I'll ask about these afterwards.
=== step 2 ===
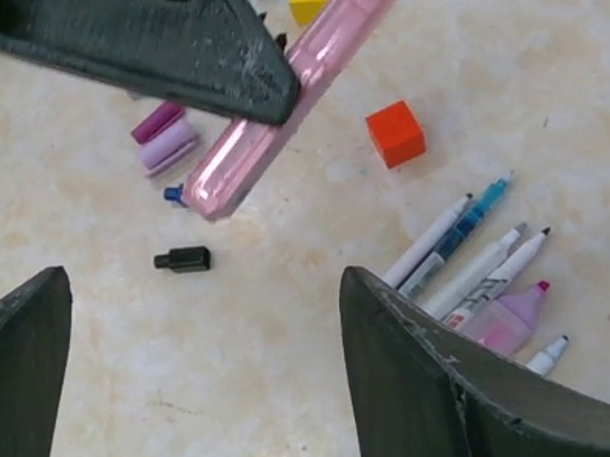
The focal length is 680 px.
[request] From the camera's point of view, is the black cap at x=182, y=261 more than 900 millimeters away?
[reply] No.
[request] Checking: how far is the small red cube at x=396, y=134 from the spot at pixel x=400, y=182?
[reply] 31 millimeters.
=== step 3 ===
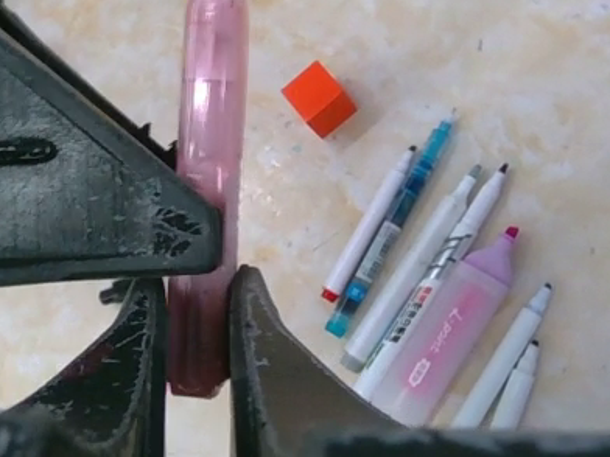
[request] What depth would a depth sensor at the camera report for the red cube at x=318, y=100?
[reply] 337 millimeters.
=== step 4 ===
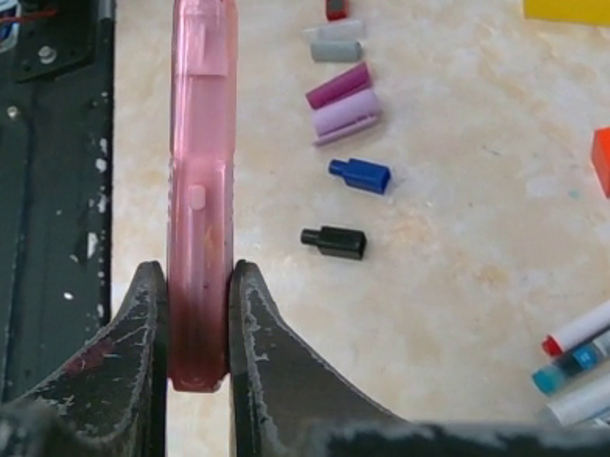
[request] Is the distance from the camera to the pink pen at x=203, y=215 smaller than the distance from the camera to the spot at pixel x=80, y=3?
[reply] Yes.
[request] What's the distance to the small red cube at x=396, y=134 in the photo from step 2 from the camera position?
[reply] 387 millimeters.
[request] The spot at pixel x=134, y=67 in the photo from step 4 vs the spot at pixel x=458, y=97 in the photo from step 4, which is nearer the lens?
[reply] The spot at pixel x=458, y=97 in the photo from step 4.
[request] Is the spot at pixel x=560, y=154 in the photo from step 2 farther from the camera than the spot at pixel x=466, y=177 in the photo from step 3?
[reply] Yes.
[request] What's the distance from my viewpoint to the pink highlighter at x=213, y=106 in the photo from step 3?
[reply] 125 millimeters.
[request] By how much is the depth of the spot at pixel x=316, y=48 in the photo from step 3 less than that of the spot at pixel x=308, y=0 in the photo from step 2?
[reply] 61 millimeters.
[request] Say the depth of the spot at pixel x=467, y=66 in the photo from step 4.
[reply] 406 millimeters.
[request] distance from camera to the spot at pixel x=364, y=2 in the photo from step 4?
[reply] 452 millimeters.
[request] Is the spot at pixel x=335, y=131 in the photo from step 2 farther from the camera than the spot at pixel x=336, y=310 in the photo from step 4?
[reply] Yes.
